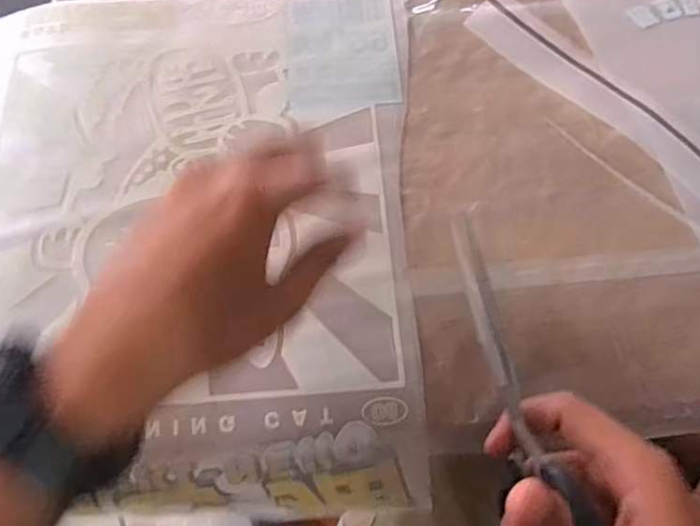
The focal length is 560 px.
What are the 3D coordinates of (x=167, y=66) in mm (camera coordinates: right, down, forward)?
(-123, -132, 378)

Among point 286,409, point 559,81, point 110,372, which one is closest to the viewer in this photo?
point 110,372

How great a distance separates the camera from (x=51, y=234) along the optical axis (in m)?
0.336

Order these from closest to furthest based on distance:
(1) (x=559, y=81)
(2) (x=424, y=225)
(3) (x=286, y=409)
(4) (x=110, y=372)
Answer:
1. (4) (x=110, y=372)
2. (3) (x=286, y=409)
3. (2) (x=424, y=225)
4. (1) (x=559, y=81)

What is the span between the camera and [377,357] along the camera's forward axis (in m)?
0.306

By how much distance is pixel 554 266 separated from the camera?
0.327 m

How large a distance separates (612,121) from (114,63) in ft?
1.088

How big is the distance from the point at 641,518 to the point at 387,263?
174mm

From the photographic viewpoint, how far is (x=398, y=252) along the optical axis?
333 mm

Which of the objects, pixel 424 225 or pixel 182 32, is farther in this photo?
pixel 182 32

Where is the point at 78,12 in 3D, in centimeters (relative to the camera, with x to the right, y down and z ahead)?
(-19.3, -17.9, 40.1)

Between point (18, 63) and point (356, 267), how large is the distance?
27.5cm

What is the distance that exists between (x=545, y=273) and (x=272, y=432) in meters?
0.177

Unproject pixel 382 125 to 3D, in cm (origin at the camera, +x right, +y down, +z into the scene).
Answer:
(2.1, -9.0, 36.7)

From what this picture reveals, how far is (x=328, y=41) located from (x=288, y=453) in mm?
271

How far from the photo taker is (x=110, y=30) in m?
0.391

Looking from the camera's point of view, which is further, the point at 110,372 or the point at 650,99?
the point at 650,99

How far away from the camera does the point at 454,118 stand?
14.51 inches

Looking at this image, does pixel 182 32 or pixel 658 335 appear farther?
pixel 182 32

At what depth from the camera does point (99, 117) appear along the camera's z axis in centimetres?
36.4

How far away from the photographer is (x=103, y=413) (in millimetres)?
193

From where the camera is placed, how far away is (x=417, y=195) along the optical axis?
0.347 metres

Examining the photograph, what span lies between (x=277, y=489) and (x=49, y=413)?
5.84 inches
